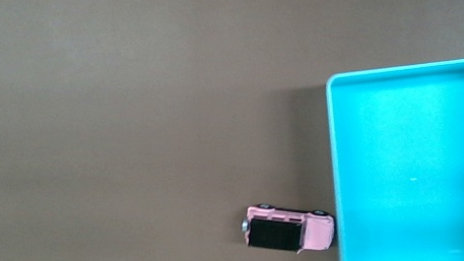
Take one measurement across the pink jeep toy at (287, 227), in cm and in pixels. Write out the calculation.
True size ≈ 5.3 cm
Edges: (285, 249), (290, 210)
Apparent size = √((290 − 285)² + (249 − 210)²) = 39 px
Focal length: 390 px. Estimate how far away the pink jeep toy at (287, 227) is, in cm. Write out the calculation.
Depth = focal length × true size / apparent size = 390 × 5.3 / 39 = 53.0 cm
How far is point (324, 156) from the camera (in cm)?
54.4
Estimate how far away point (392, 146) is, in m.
0.538
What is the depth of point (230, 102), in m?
0.529
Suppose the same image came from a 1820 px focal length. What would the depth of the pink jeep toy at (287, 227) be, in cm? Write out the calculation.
Depth = focal length × true size / apparent size = 1820 × 5.3 / 39 = 247.3 cm
